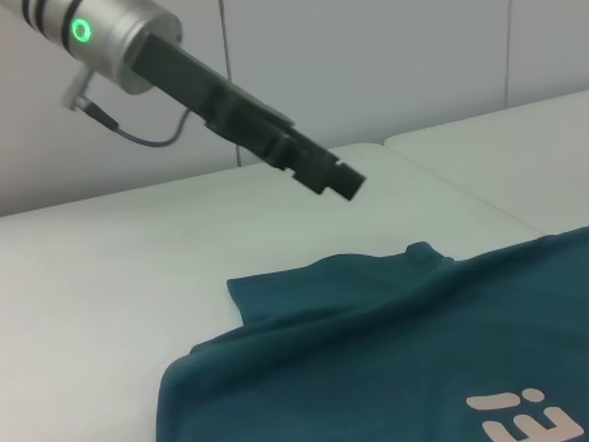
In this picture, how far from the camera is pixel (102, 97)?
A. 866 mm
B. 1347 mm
A.
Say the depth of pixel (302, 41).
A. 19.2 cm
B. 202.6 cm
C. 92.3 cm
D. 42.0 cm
C.
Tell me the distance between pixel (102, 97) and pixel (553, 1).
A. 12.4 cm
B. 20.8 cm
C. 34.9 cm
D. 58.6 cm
D.
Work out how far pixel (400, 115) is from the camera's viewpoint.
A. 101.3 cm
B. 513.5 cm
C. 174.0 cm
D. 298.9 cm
A.
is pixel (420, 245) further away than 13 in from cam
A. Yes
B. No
A.
